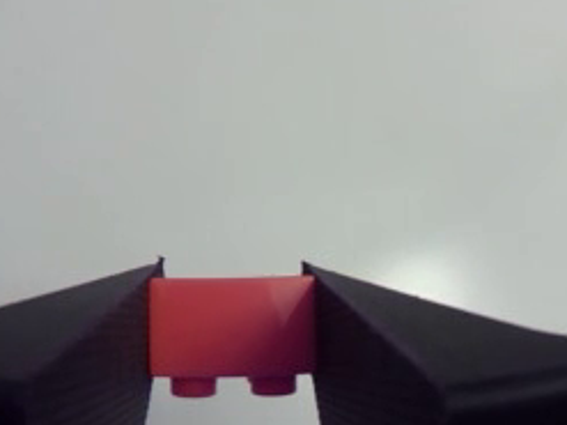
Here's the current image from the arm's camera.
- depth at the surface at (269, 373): 10 cm
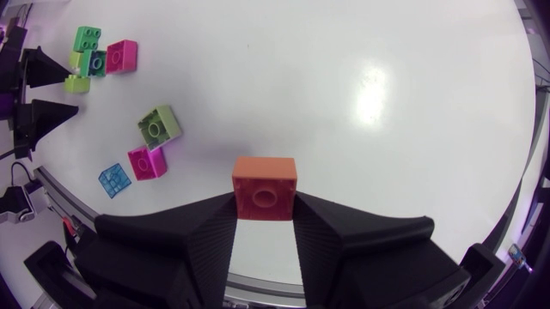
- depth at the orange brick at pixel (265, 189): 9 cm
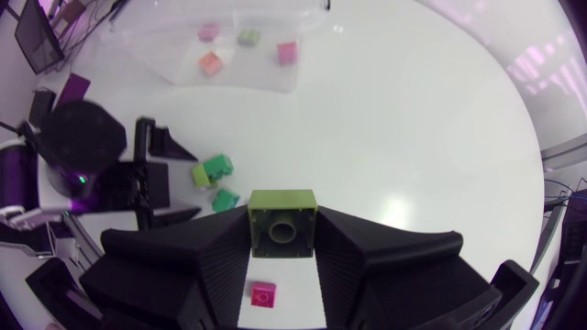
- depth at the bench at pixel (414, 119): 29 cm
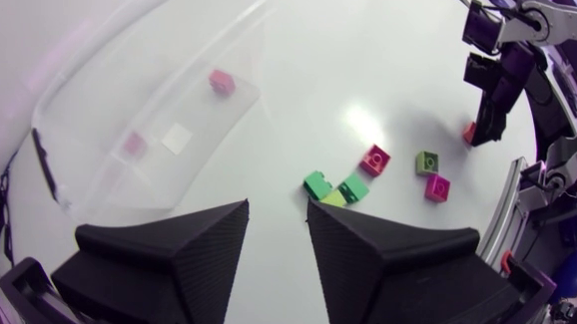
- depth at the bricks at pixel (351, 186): 26 cm
